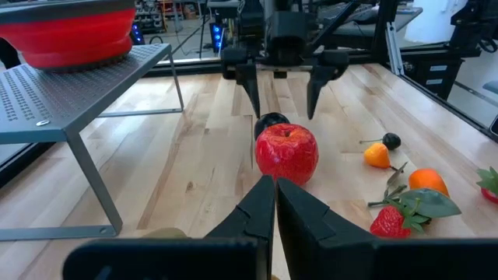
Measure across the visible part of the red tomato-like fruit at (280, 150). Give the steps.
Physical size ≈ 7.7 cm
Opposite edges: (256, 144), (317, 160)
Size in the image = √((317 - 256)² + (160 - 144)²) = 63 px
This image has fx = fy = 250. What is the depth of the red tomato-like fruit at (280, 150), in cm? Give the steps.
Depth = focal length · physical size / size in the image = 250 · 7.7 / 63 = 30.6 cm
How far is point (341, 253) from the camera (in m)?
0.046
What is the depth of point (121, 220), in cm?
31.6
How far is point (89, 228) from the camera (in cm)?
30.0
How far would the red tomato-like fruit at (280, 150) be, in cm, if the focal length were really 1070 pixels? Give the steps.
Depth = focal length · physical size / size in the image = 1070 · 7.7 / 63 = 130.8 cm
